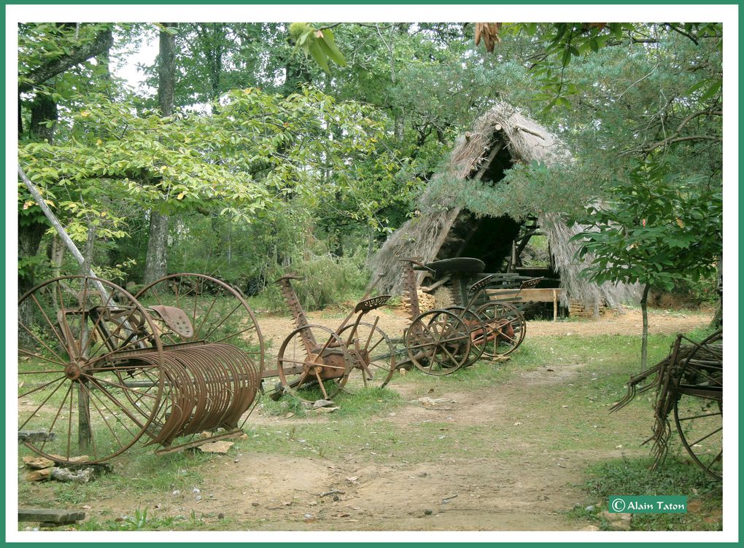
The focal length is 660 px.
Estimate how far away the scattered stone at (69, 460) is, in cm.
523.2
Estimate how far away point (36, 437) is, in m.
5.871
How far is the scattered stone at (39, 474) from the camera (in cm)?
512.1
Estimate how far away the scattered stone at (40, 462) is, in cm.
525.8
